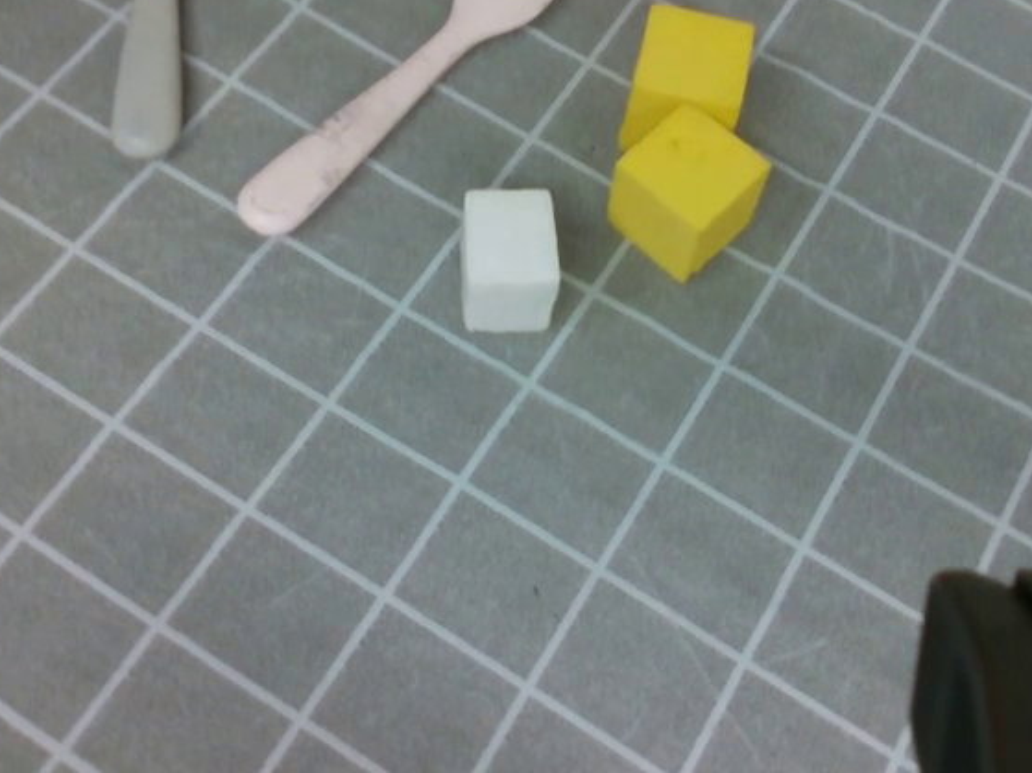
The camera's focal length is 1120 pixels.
To fit around the white cube, the fingers should spread 1.1 inches.
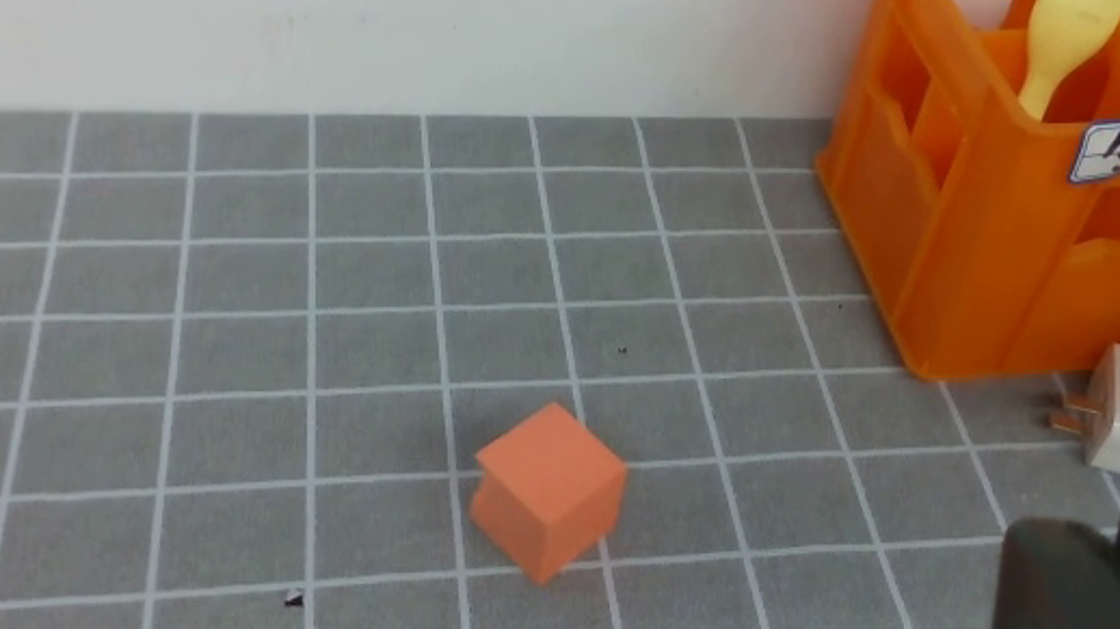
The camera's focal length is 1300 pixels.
To fit around the orange cube, the fingers should spread 2.0 inches.
